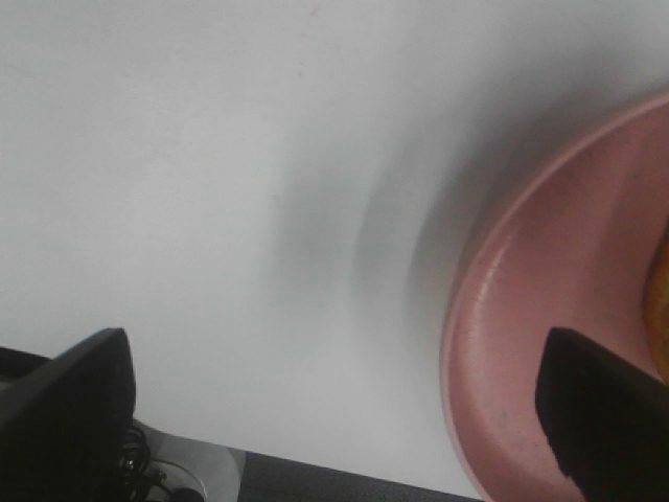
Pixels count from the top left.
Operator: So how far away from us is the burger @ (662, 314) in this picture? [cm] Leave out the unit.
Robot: 21.3
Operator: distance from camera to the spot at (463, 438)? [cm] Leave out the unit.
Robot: 22.1
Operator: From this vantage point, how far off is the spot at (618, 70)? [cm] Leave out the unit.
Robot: 20.4
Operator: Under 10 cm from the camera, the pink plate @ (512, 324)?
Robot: No
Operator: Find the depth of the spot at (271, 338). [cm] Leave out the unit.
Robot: 22.5
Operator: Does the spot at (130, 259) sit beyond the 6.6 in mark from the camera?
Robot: Yes
